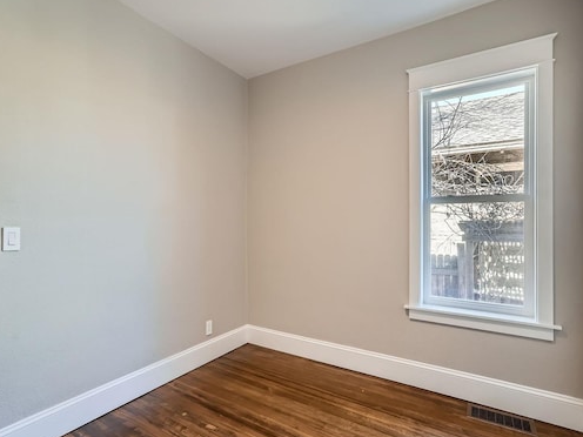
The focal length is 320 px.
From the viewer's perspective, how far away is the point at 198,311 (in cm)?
285

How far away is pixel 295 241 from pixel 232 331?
45.0 inches

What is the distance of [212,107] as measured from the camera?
3030mm

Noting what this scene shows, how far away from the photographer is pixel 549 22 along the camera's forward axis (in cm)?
213

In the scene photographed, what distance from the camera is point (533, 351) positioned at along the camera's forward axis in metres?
2.13

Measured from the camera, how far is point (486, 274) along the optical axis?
7.80 feet

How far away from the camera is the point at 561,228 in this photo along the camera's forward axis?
2.08 m

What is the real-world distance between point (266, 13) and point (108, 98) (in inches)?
51.1

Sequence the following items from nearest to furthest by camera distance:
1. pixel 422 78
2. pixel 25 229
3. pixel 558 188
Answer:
pixel 25 229
pixel 558 188
pixel 422 78

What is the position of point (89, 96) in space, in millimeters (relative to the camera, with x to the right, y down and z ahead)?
(-1326, -797, 2085)

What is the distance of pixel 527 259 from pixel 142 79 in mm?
3056

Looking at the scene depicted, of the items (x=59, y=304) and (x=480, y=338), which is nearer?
(x=59, y=304)

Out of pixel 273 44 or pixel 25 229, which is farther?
pixel 273 44

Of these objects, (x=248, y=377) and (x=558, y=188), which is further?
(x=248, y=377)

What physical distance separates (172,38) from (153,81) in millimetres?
451

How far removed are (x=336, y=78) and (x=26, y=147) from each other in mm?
2387

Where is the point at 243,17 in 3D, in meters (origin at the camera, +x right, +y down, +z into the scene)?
(-0.36, -1.53, 2.45)

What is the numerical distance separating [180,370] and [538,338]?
2671 mm

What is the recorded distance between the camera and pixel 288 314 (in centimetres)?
318

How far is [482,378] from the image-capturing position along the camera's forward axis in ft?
7.43

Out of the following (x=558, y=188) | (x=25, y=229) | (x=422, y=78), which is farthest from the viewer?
(x=422, y=78)

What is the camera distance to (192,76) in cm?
283

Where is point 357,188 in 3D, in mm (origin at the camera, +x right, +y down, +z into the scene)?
(579, -260, 2815)
